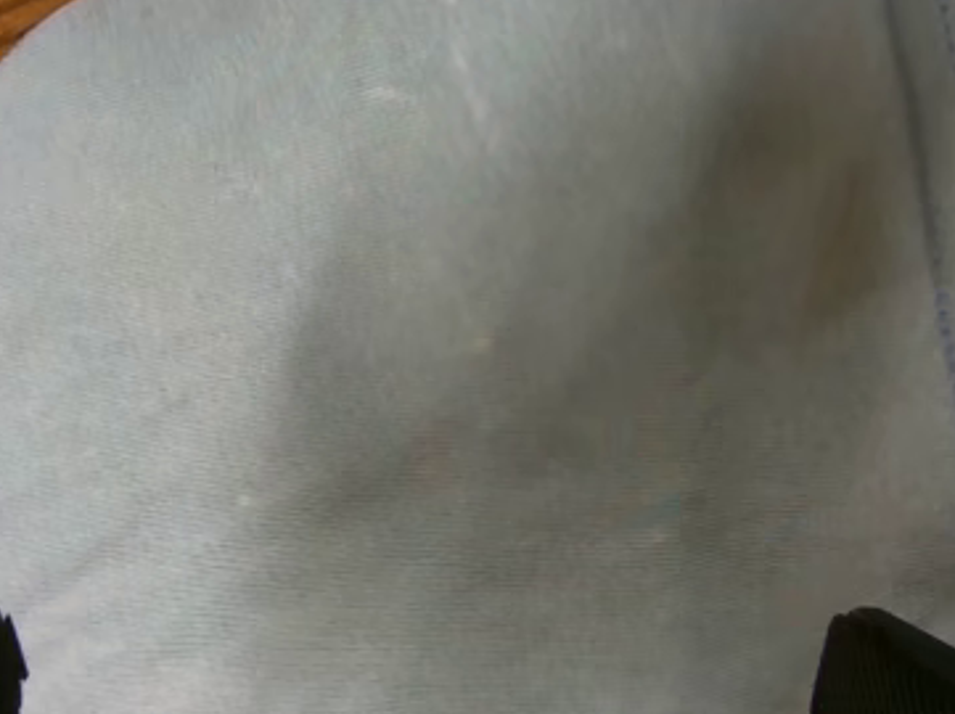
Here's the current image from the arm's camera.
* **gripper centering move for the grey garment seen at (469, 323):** Right: 0.8 centimeters / up: 1.2 centimeters
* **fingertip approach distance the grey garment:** 6.2 centimeters
